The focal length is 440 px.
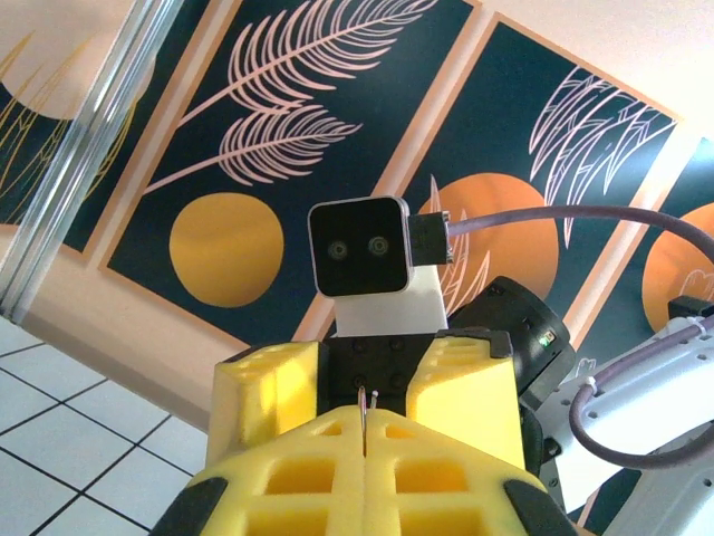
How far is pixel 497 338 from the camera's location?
0.147m

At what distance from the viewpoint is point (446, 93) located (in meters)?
0.656

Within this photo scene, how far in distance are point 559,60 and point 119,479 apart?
2.570ft

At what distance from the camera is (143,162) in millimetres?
671

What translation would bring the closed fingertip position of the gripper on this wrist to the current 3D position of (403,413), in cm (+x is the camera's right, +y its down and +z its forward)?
(1.8, 2.2, 8.1)

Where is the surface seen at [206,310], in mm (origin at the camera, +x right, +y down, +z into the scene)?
(-230, 63, 684)

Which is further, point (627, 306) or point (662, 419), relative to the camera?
point (627, 306)

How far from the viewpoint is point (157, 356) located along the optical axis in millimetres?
687

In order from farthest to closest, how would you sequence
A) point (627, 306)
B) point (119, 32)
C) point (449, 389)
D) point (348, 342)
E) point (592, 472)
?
point (627, 306) → point (119, 32) → point (592, 472) → point (348, 342) → point (449, 389)

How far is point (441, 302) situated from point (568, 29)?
64.7cm

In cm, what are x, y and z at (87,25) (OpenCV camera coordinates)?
(-34.8, -32.0, 56.9)

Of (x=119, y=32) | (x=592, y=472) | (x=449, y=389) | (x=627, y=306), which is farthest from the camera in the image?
(x=627, y=306)

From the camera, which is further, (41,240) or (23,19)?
(41,240)

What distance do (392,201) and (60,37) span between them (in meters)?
0.582

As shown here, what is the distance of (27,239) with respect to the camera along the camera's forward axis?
65.1 centimetres

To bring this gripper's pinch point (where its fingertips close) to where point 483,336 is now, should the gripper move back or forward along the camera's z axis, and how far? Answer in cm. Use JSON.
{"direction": "forward", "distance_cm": 5.7}

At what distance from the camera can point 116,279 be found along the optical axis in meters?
0.683

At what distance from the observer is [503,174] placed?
0.663 m

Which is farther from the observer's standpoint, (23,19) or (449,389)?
(23,19)

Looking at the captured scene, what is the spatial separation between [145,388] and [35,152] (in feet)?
1.226

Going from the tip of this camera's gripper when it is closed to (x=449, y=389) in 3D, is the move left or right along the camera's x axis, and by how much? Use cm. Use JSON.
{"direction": "right", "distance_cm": 2.1}

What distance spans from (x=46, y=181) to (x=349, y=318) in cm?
64.4

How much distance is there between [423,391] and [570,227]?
0.655 metres

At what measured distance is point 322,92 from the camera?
0.660 meters

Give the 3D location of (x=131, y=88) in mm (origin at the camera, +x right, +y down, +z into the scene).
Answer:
(-335, -272, 656)

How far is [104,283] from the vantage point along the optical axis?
0.683 metres

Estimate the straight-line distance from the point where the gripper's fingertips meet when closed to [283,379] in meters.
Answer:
0.045
